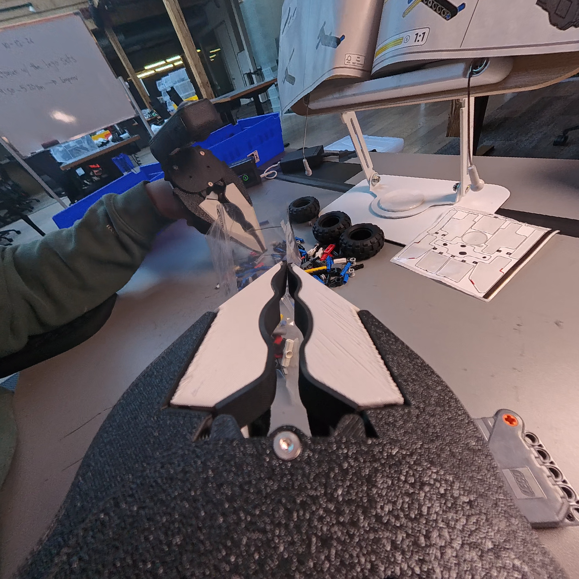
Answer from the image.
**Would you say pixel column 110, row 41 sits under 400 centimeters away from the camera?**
no

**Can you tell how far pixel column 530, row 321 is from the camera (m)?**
Its depth is about 0.200 meters.

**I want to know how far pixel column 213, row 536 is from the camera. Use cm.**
About 4.0 centimeters from the camera.

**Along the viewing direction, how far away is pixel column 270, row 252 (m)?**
About 0.183 meters.

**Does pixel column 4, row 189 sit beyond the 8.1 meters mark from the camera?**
no

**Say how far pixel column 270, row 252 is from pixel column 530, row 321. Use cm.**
It's about 22.0 centimeters.

